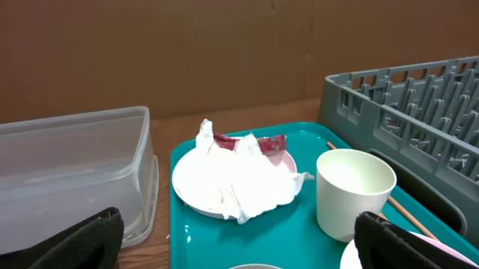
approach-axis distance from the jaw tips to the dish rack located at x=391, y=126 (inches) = 10.1
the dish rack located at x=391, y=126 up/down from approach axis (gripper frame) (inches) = 2.8 down
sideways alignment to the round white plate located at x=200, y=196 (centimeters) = 5.6 to the left
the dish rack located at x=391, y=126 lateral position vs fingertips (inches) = 8.8 to the right
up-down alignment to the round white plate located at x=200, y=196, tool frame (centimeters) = 15.5 down
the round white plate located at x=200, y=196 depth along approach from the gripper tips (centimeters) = 19.7
